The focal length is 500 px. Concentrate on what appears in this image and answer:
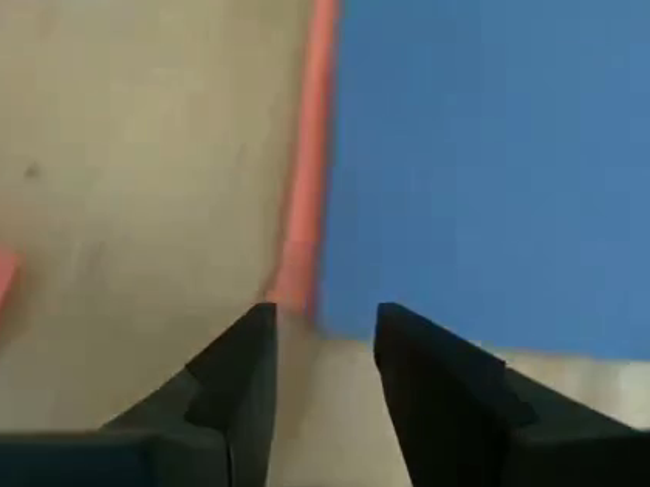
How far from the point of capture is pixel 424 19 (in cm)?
15.5

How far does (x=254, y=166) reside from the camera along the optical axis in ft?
0.413

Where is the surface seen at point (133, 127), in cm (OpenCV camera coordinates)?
(-4.4, -2.7, 11.2)

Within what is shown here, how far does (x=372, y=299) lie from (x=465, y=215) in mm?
41

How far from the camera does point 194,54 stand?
0.394 feet

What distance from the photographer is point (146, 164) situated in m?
0.113

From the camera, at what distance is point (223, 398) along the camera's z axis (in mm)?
64

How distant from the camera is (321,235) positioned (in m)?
0.133

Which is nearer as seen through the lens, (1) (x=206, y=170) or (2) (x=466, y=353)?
(2) (x=466, y=353)

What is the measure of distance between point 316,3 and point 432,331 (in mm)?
96

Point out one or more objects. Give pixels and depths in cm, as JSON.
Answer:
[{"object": "thin orange strip", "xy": [307, 170], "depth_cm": 13.3}]

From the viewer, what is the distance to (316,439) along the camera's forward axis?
129 mm

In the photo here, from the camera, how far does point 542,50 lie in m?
0.177

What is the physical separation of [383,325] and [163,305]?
5.0 cm

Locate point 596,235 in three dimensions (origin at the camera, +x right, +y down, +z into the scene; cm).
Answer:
(9.4, -0.3, 18.4)

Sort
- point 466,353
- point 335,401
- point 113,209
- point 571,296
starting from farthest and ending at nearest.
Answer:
point 571,296 > point 335,401 > point 113,209 > point 466,353

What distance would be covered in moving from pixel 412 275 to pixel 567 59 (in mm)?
102

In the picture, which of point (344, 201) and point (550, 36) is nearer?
point (344, 201)
